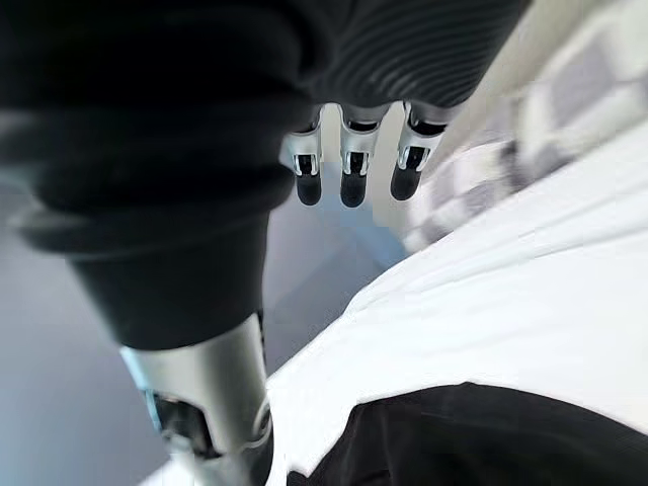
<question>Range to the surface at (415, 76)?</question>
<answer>70 millimetres</answer>
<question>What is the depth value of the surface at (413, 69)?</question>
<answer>68 millimetres</answer>
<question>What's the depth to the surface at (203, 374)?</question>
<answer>70 millimetres</answer>
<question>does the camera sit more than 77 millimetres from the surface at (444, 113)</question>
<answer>yes</answer>
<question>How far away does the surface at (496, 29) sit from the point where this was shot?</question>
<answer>61 millimetres</answer>
